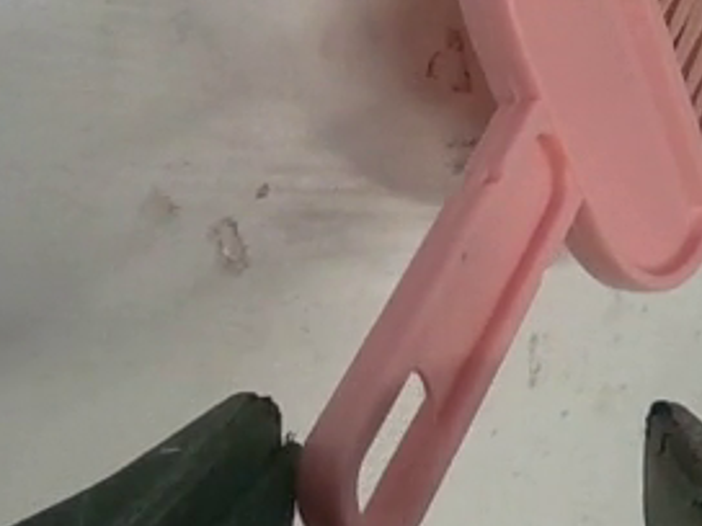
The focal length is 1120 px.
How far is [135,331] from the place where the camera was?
8.30 inches

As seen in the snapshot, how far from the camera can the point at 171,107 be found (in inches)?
7.97

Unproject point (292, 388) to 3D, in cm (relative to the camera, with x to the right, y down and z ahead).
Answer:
(-1.1, 2.6, 23.3)

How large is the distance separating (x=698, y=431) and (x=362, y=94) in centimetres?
12.1

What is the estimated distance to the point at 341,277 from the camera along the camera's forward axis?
23.3 cm

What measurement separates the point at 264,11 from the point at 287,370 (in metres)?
0.07

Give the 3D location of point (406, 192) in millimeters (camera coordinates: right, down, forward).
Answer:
(12, -15, 235)

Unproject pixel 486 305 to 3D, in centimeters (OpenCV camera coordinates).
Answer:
(2.0, 0.6, 16.4)

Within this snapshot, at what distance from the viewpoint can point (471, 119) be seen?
23.9cm

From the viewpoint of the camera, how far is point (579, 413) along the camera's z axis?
0.937 feet

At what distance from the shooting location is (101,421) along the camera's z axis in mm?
212

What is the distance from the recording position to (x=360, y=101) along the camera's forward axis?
22.3 centimetres

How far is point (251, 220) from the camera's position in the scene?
0.22m

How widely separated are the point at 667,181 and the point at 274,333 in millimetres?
85

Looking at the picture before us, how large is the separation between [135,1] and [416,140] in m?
0.07

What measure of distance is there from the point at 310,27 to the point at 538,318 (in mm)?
95

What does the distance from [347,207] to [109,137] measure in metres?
0.05

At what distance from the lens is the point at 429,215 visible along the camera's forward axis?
0.24 m
